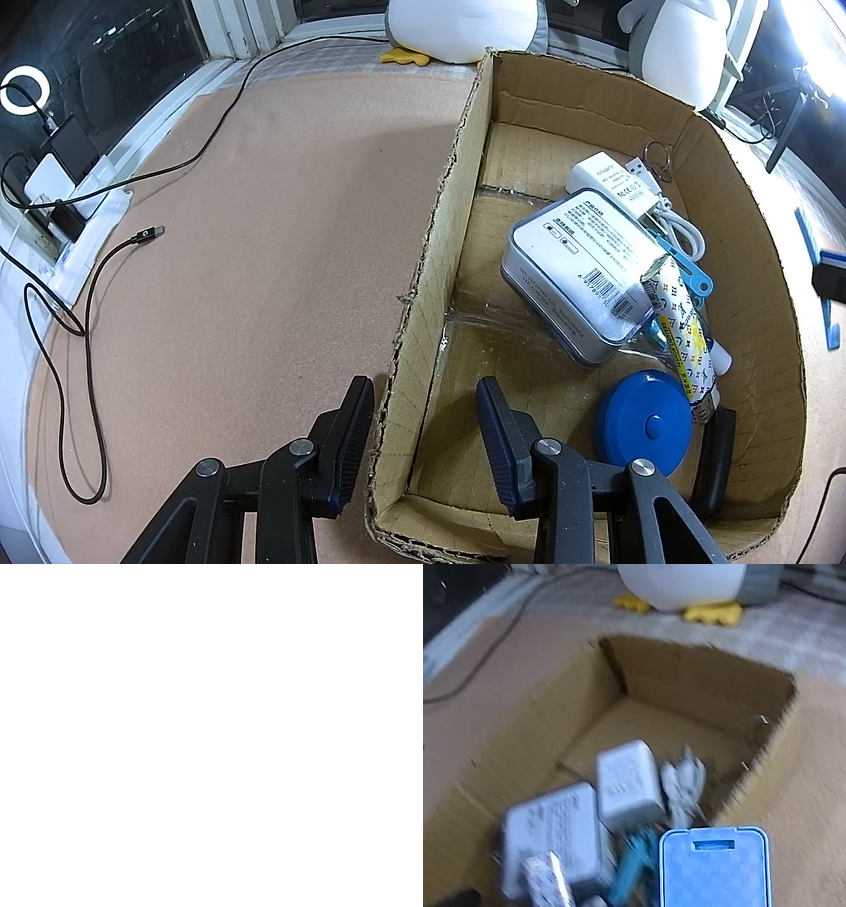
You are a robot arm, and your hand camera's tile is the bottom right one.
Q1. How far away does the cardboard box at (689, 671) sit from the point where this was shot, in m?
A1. Estimated at 0.257 m.

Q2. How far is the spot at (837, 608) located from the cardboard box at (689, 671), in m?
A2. Roughly 0.199 m.

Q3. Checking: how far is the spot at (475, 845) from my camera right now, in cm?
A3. Approximately 26.2 cm.

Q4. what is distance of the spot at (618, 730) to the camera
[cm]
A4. Somewhere near 29.8 cm.

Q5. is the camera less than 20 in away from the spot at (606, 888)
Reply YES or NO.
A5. YES

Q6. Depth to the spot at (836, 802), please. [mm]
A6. The camera is 207 mm from the spot at (836, 802).

